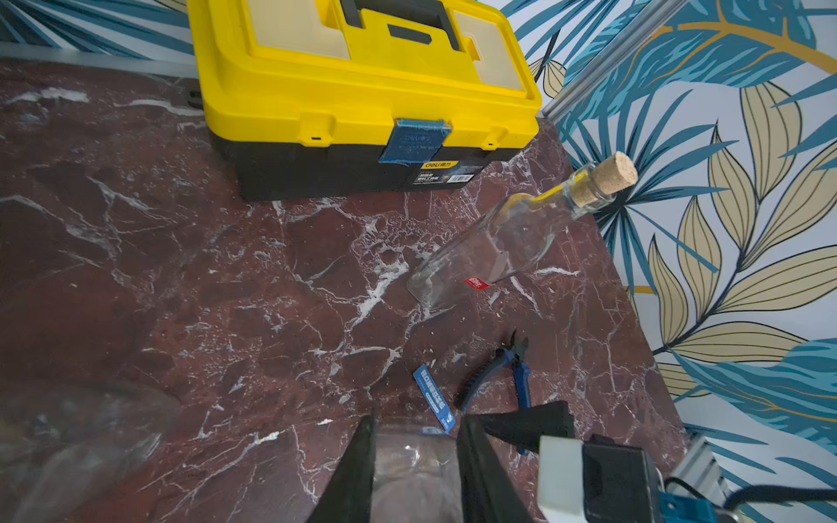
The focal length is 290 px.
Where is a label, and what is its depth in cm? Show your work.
Pixel: (431, 393)
Endpoints: (418, 369), (451, 428)
Span in pixels = sqrt((451 - 418)**2 + (428 - 369)**2) = 68 px
Actual span ~ 8.0 cm
Distance = focal length * actual span / span in pixels = 290 * 8.0 / 68 = 34.1 cm
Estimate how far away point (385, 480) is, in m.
0.068
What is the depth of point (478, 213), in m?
0.508
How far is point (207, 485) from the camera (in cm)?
25.6
